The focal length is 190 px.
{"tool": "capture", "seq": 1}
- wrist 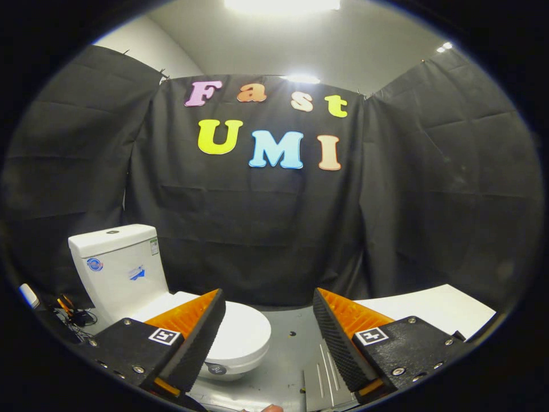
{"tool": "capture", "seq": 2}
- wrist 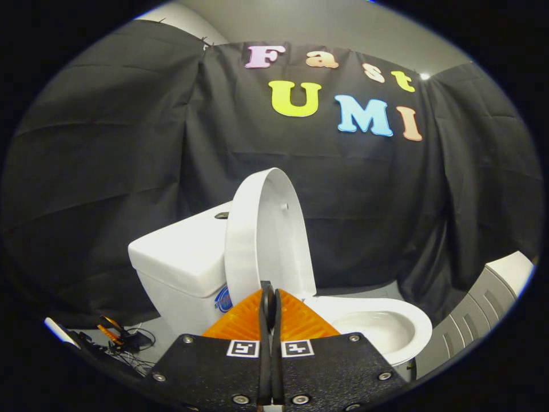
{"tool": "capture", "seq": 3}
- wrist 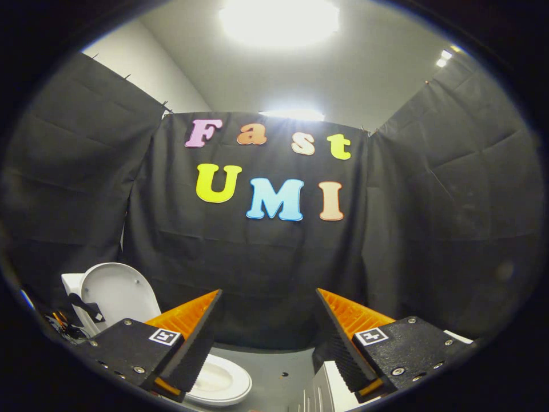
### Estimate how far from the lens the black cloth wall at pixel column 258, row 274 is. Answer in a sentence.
The black cloth wall at pixel column 258, row 274 appears at a camera distance of 41.4 in.

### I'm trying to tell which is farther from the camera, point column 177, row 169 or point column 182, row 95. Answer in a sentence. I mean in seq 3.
Of point column 177, row 169 and point column 182, row 95, the one farther from the camera is point column 182, row 95.

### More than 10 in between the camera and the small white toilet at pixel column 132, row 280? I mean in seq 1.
Yes.

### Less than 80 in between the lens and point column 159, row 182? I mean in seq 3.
Yes.

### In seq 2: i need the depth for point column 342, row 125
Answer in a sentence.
Seen from the camera, point column 342, row 125 lies at a depth of 37.3 in.

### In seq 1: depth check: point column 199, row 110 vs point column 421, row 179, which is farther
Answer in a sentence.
Between point column 199, row 110 and point column 421, row 179, the more distant from the lens is point column 199, row 110.

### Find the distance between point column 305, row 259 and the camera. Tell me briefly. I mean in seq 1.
Point column 305, row 259 sits 47.3 in from the camera.

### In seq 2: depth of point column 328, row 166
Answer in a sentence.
Along the camera's viewing axis, point column 328, row 166 is 38.5 in out.

